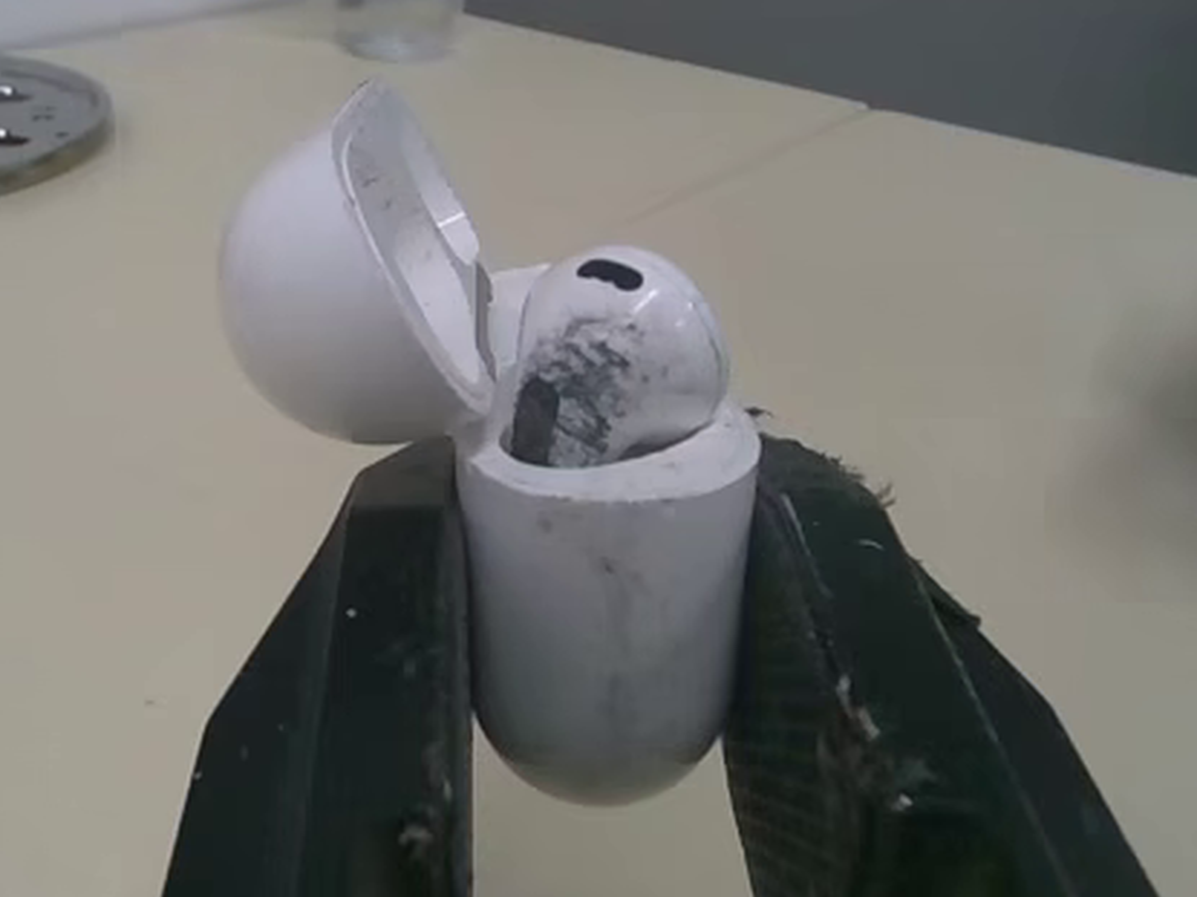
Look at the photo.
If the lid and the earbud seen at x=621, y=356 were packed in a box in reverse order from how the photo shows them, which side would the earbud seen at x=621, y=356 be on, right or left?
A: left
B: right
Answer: A
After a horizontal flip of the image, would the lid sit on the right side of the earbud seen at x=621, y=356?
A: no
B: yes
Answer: B
